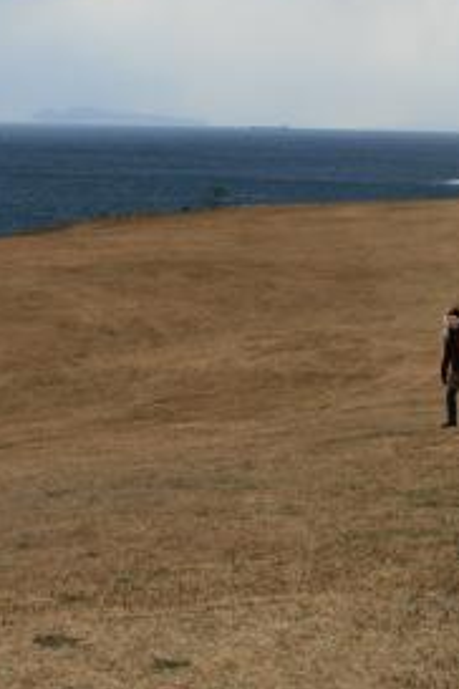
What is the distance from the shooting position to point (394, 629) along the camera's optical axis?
33.3 feet

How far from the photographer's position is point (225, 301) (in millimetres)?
34078

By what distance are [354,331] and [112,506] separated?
15727 millimetres

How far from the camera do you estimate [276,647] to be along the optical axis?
9.80 meters

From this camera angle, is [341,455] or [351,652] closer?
[351,652]

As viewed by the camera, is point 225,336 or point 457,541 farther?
point 225,336

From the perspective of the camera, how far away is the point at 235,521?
45.4 ft

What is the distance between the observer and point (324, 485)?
15.4 m

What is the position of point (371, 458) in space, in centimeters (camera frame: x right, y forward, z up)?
(192, 1705, -153)

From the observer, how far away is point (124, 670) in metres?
9.36

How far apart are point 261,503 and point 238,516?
61 cm

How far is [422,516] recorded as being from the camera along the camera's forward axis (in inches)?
536

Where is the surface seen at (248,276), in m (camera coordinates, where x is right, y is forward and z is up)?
(0.56, 37.68, 2.02)

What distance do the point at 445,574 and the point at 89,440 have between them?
33.2 feet

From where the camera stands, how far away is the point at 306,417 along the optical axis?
21.5 meters

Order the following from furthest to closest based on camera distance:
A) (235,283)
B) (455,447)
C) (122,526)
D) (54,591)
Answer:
(235,283) → (455,447) → (122,526) → (54,591)

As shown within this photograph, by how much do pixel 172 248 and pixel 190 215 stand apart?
11.4m

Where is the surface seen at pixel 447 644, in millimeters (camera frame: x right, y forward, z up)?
(1693, 9812, -2329)

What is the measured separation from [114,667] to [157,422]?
1266 centimetres

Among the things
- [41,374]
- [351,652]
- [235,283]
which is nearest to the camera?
[351,652]

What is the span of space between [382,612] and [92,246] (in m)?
33.2

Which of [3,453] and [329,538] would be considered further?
[3,453]

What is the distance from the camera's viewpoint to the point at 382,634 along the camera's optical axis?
1004cm
